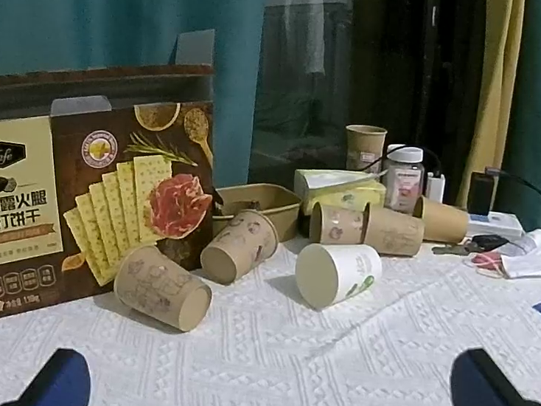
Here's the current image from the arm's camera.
Q1. After exchanging the two side halves of this picture, would the right half contain the brown paper cup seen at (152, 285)?
A1. yes

Q2. Which would be easier to squeeze onto a nearly full shelf, the cracker box seen at (62, 171) or the brown paper cup?
A2. the brown paper cup

Q3. When packing a bag, which of the cracker box seen at (62, 171) or the brown paper cup is the bulkier item to fit in?
A3. the cracker box

Q4. From the middle of the image, which direction, left or right, should a sideways sweep go so that it meets the cracker box seen at (62, 171) on its way to the border?
A4. left

Q5. If you faced the camera, which of your ears, left or right, would be farther from the brown paper cup?
A5. left

